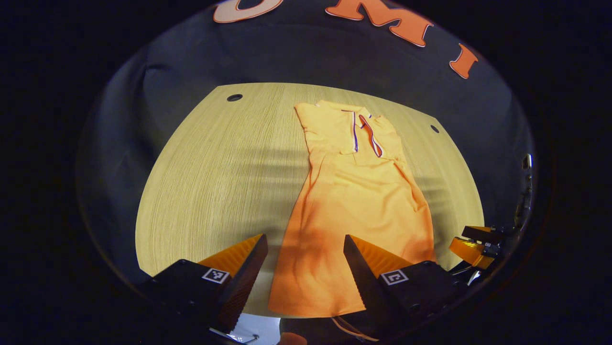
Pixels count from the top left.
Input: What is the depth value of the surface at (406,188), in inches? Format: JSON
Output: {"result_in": 11}
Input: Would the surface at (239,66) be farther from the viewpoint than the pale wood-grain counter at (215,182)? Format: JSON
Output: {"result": true}
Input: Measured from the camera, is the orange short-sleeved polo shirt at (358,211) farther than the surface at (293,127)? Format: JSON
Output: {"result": false}
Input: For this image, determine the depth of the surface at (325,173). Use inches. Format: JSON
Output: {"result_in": 12}
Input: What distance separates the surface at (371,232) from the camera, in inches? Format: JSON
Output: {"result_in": 9}
